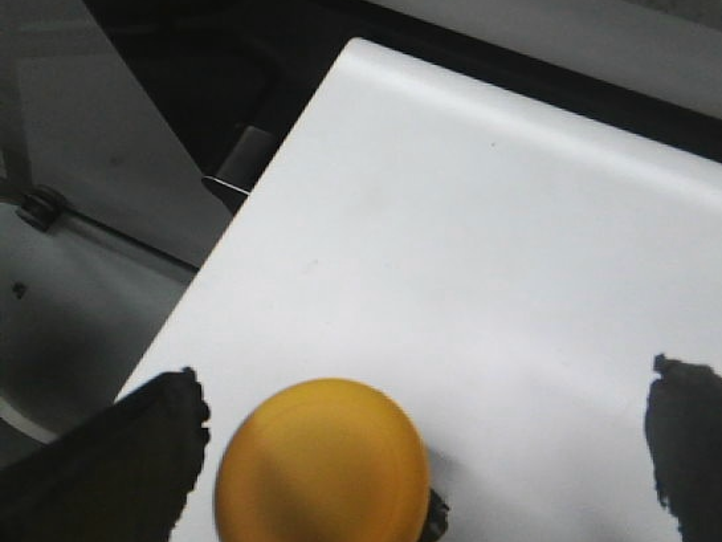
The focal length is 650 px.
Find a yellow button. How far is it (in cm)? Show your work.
Position in the image: (322, 488)
Edges: (216, 492), (428, 492)
Apparent size = 428 − 216 = 212 px
True size ≈ 3.7 cm
Depth = focal length × true size / apparent size = 650 × 3.7 / 212 = 11.3 cm
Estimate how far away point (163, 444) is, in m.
0.090
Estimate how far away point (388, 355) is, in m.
0.199
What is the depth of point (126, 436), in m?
0.081
